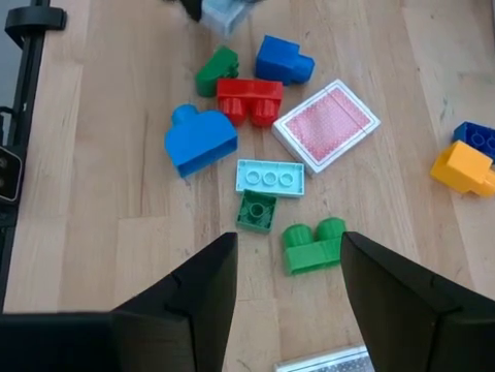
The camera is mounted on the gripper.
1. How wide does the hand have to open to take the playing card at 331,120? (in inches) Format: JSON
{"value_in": 2.6}
